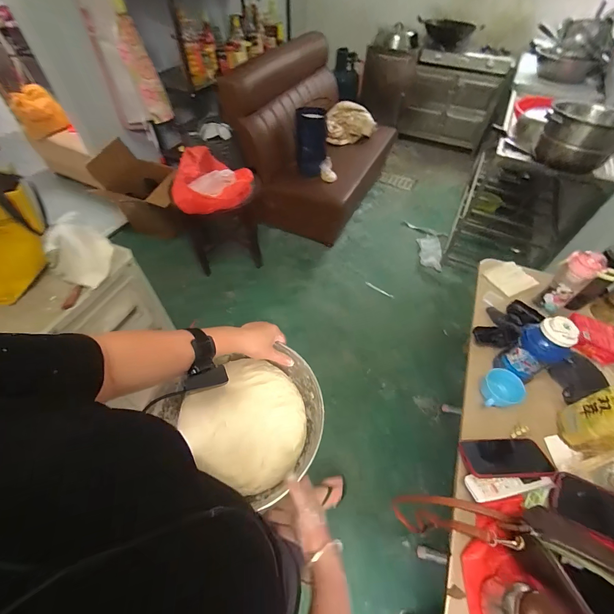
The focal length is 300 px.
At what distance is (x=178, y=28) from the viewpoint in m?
1.375

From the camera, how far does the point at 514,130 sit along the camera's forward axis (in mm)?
1424

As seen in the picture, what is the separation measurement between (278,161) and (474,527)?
2086 mm

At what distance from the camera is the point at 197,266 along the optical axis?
1803 millimetres

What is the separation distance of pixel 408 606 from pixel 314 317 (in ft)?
3.872

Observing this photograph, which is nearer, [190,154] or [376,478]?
[376,478]

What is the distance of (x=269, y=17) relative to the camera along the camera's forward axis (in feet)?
6.160

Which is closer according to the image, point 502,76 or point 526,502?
point 526,502

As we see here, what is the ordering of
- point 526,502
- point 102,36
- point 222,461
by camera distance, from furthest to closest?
point 102,36, point 526,502, point 222,461

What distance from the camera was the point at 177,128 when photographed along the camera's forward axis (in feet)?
5.750

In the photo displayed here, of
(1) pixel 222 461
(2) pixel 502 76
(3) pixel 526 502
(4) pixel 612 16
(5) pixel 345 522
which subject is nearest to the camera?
(1) pixel 222 461

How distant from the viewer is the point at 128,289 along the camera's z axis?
0.892m

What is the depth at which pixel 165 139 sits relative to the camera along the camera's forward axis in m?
1.795

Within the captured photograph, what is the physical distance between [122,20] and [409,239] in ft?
5.839

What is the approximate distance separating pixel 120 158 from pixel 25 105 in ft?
2.066

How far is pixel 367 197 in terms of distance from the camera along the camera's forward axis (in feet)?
7.161

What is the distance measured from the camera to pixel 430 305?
5.424ft

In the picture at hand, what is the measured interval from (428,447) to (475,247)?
1228 millimetres

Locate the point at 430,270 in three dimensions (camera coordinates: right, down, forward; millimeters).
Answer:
(745, -220, 1781)

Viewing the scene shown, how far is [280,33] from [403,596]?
2.988 m

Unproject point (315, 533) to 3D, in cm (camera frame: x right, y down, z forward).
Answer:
(1.1, 29.5, 38.5)

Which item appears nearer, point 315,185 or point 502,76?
point 315,185

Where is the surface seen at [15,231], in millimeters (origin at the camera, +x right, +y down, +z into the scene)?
(-702, -183, 713)
